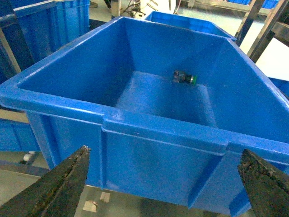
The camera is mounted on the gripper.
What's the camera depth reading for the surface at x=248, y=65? 37.6 cm
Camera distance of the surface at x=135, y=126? 16.8 cm
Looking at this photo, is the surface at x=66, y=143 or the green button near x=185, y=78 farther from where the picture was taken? The green button near x=185, y=78
